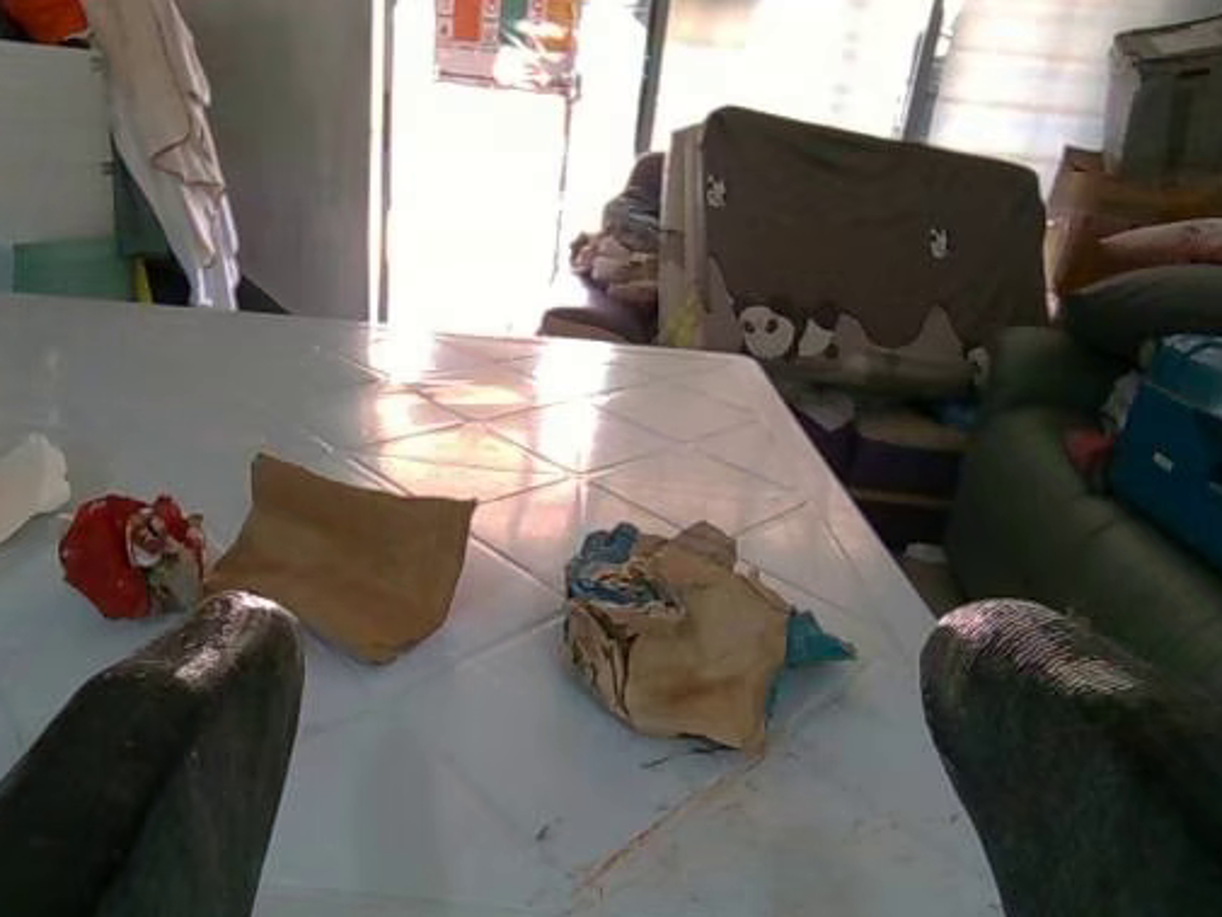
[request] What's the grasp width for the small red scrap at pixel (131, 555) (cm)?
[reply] Around 5.0 centimeters across.
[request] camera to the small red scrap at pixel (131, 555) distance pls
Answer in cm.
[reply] Maybe 34.8 centimeters.
